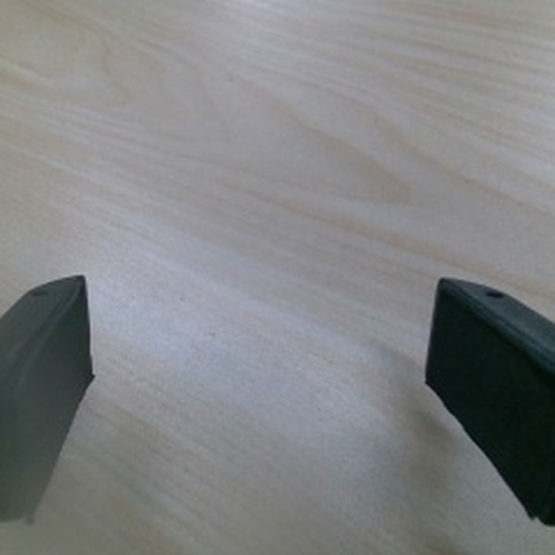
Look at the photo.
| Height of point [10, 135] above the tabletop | 0 mm |
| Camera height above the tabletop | 118 mm |
